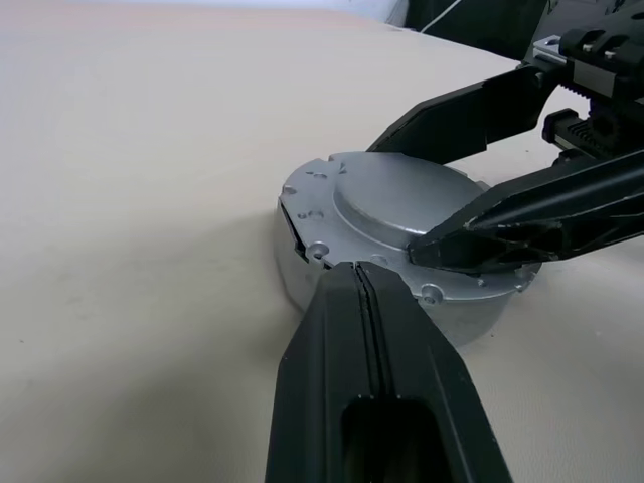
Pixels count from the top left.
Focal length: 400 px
What's the z-distance of the lid at <404, 200> from the camera (cm)? Round it.
Measured from the camera, the lid at <404, 200> is 13 centimeters away.
Camera distance of the surface at <582, 62> (cm)? Round it.
Relative to the camera, the surface at <582, 62> sits at a depth of 13 centimeters.
Is the surface at <46, 287> nearer than 5 centimeters to the camera or not? Answer yes or no.
No.
What is the distance between the camera and the motor housing at <344, 236> (cm)? Round it.
In camera coordinates, the motor housing at <344, 236> has a depth of 13 centimeters.
At what distance from the camera does the surface at <214, 254> appear (cm)? Round it.
The estimated depth of the surface at <214, 254> from the camera is 16 centimeters.
Quick one: depth of the surface at <365, 231> (cm)? Round it.
The surface at <365, 231> sits 13 centimeters from the camera.
